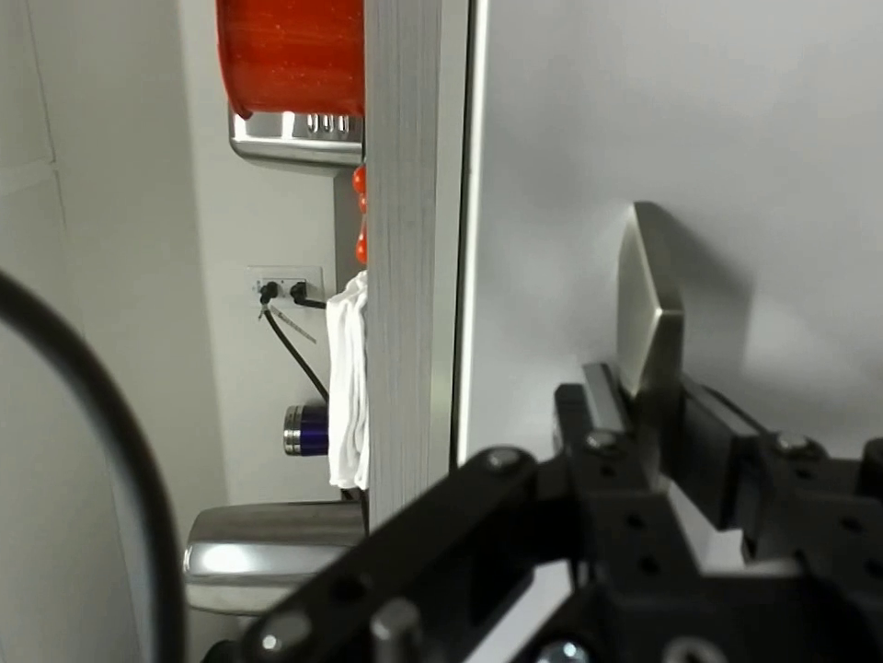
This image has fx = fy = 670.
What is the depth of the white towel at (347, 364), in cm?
47.9
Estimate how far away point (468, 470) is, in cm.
11.7
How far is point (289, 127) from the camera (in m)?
0.70
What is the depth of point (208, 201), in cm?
95.1
